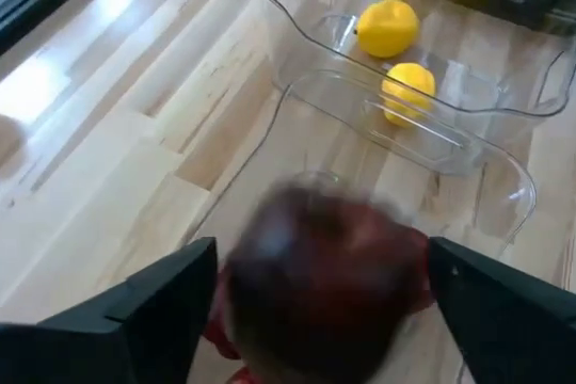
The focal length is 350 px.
[request] left or right of the gripper, the yellow lemon at [388, 25]?
[reply] right
[request] How far above or below the gripper's pointing line does the yellow lemon at [388, 25] sit in the in-hand camera in millimeters?
[reply] up: 100
[request] How much more must the gripper move forward for its fingers to be level with the yellow lemon at [388, 25] in millimeters?
[reply] 299
